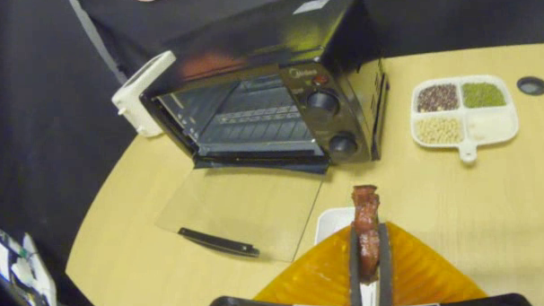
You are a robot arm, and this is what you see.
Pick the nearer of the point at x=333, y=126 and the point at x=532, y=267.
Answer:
The point at x=532, y=267
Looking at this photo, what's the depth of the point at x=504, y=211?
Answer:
24.4 cm
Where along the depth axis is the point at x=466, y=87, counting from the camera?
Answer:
38.1 cm
